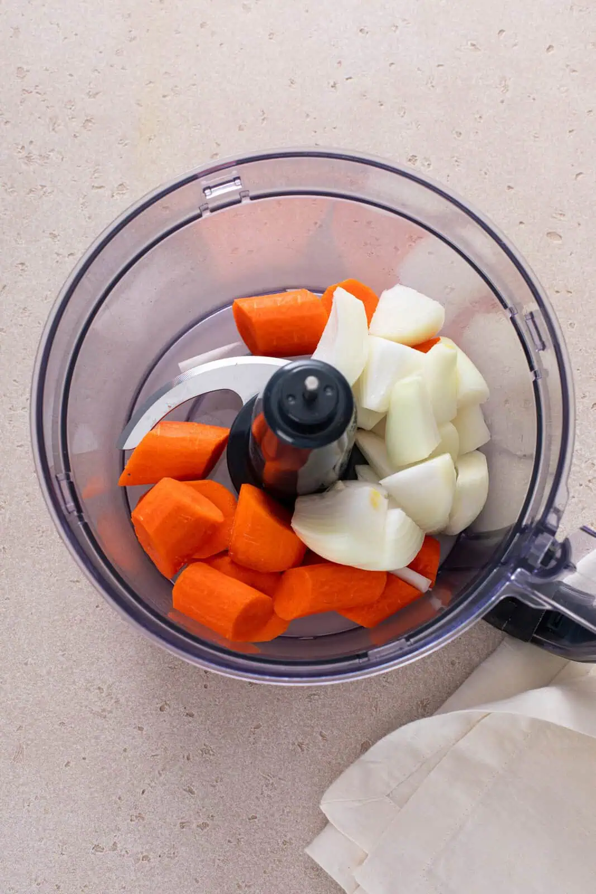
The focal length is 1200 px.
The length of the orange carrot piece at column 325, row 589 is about 46 mm.
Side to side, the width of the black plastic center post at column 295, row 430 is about 43 mm.
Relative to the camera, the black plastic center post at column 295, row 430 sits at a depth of 441 mm.
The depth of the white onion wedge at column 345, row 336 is 488 mm.
